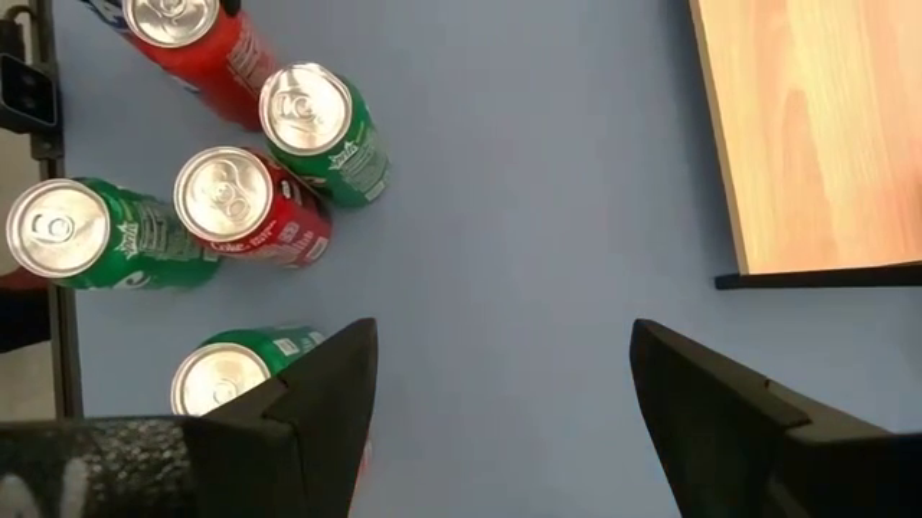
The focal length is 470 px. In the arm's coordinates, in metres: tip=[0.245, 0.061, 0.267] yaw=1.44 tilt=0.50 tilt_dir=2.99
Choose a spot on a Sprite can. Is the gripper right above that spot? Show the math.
Sprite can: pixel (241, 357)
Spot straight below the gripper: (476, 331)
Gap right in the picture ≈ -0.129 m
Gap up in the picture ≈ -0.013 m
Picture right, in the arm's axes = (cos(yaw), sin(yaw)) = (cos(1.44), sin(1.44)) = (0.130, 0.991)
Picture up, in the arm's axes = (-sin(yaw), cos(yaw)) = (-0.991, 0.130)
Move = gap right · picture right + gap up · picture up = -0.129 · (0.130, 0.991) + (-0.013) · (-0.991, 0.130) = (-0.004, -0.130) m
Goal = tip + move = (0.245, 0.061) + (-0.004, -0.130) = (0.241, -0.069) m
Length of the move = √((-0.004)² + (-0.130)²) = 0.130 m
Lined up (within 0.02 m)? 0.130 ≥ 0.02, so no
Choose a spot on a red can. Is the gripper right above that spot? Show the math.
Red can: pixel (248, 207)
Spot straight below the gripper: (476, 331)
Gap right in the picture ≈ -0.130 m
Gap up in the picture ≈ 0.069 m
Picture right, in the arm's axes = (cos(yaw), sin(yaw)) = (cos(1.44), sin(1.44)) = (0.130, 0.991)
Picture up, in the arm's axes = (-sin(yaw), cos(yaw)) = (-0.991, 0.130)
Move = gap right · picture right + gap up · picture up = -0.130 · (0.130, 0.991) + 0.069 · (-0.991, 0.130) = (-0.085, -0.120) m
Goal = tip + move = (0.245, 0.061) + (-0.085, -0.120) = (0.160, -0.059) m
Length of the move = √((-0.085)² + (-0.120)²) = 0.147 m
Lined up (within 0.02 m)? 0.147 ≥ 0.02, so no
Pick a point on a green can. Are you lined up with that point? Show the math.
Green can: pixel (97, 236)
Spot straight below the gripper: (476, 331)
Gap right in the picture ≈ -0.210 m
Gap up in the picture ≈ 0.051 m
Picture right, in the arm's axes = (cos(yaw), sin(yaw)) = (cos(1.44), sin(1.44)) = (0.130, 0.991)
Picture up, in the arm's axes = (-sin(yaw), cos(yaw)) = (-0.991, 0.130)
Move = gap right · picture right + gap up · picture up = -0.210 · (0.130, 0.991) + 0.051 · (-0.991, 0.130) = (-0.078, -0.201) m
Goal = tip + move = (0.245, 0.061) + (-0.078, -0.201) = (0.167, -0.140) m
Length of the move = √((-0.078)² + (-0.201)²) = 0.216 m
Lined up (within 0.02 m)? 0.216 ≥ 0.02, so no
